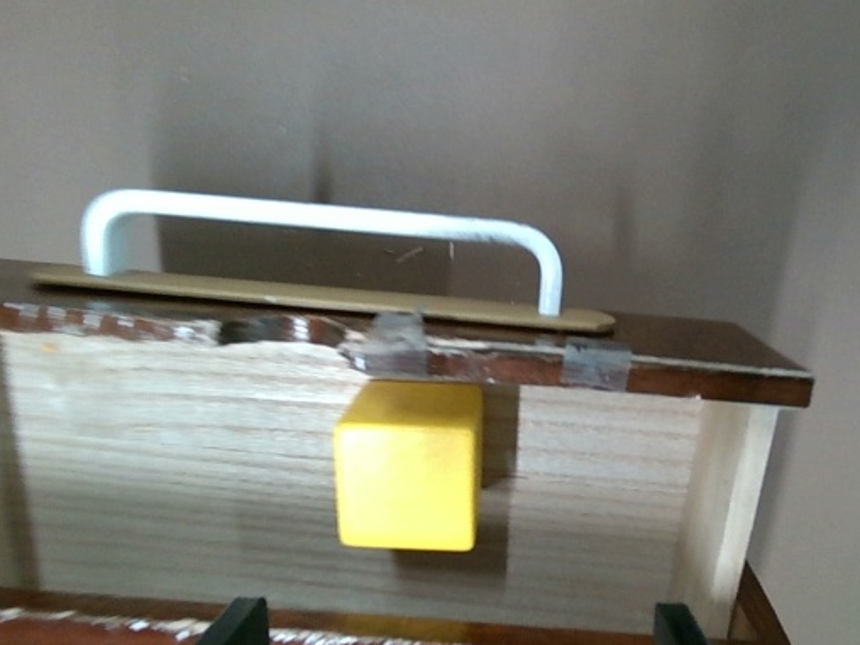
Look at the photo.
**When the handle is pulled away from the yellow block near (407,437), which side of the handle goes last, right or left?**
Right.

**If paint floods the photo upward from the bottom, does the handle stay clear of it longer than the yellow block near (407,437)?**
Yes.

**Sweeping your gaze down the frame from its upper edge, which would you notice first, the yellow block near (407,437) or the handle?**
The handle.

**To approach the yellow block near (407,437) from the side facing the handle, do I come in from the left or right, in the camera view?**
Left.

